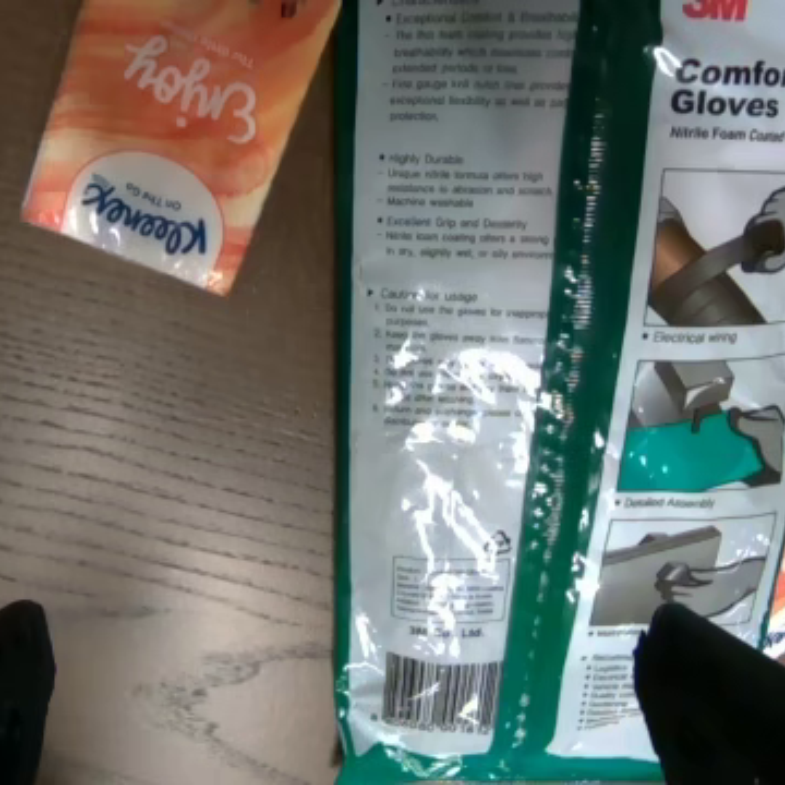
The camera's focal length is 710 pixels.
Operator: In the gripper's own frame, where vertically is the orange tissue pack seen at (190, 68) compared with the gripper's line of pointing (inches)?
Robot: up by 2.7
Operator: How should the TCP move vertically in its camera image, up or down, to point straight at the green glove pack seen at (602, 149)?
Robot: up
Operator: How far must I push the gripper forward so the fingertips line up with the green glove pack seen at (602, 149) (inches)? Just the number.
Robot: 4.2
